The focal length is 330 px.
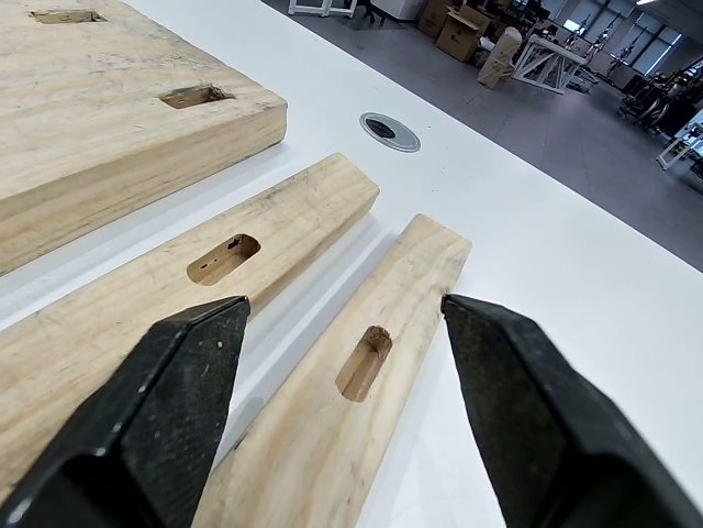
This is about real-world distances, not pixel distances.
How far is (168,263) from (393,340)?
85mm

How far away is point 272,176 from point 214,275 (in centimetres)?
9.7

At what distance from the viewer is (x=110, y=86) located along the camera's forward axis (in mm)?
148

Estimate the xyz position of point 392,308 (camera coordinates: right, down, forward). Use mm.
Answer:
(18, 10, 136)

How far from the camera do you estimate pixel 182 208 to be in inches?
6.13

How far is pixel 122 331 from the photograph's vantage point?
9.7 cm

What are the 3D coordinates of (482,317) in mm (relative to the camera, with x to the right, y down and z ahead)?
(31, 8, 78)

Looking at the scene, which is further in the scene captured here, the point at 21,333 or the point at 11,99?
the point at 11,99

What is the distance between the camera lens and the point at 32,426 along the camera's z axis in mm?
76

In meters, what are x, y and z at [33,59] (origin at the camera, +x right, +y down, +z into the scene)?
(-0.138, -0.098, 0.141)

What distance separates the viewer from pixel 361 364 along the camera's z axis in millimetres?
121

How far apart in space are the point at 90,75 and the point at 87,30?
0.052 m

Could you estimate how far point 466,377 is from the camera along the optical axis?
88 mm

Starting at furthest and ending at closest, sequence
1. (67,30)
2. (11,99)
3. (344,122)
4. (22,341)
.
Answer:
(344,122) → (67,30) → (11,99) → (22,341)

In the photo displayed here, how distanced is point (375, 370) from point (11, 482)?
96mm

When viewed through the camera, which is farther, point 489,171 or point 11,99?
point 489,171

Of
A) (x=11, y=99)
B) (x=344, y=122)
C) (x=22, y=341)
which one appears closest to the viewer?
(x=22, y=341)

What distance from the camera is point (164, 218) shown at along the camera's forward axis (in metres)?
0.148

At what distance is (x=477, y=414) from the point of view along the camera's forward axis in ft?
0.261

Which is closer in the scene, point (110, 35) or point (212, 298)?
point (212, 298)

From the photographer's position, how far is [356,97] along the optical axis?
0.318m

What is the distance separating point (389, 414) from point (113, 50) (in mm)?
218

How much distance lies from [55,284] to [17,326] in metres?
0.031
